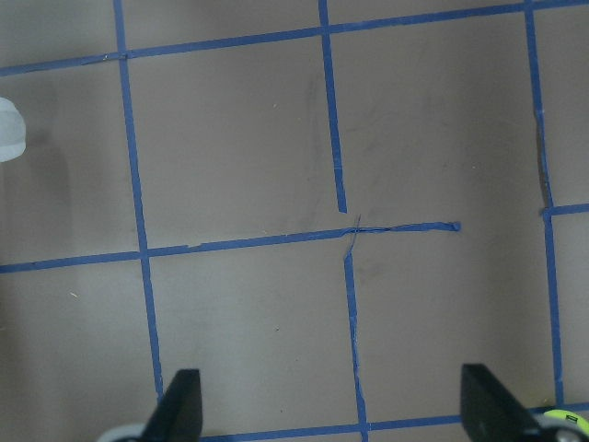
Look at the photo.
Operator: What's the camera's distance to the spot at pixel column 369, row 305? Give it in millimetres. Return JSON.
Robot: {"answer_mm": 512}
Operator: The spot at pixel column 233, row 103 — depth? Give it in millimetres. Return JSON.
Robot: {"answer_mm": 508}
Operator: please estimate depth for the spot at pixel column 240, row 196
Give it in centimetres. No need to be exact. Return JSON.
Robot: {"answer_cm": 51}
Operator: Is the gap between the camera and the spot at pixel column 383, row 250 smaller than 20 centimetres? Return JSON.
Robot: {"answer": false}
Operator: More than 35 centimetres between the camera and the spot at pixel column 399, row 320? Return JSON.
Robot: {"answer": true}
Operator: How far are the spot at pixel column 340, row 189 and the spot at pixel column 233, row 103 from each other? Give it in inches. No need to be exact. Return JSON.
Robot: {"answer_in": 6}
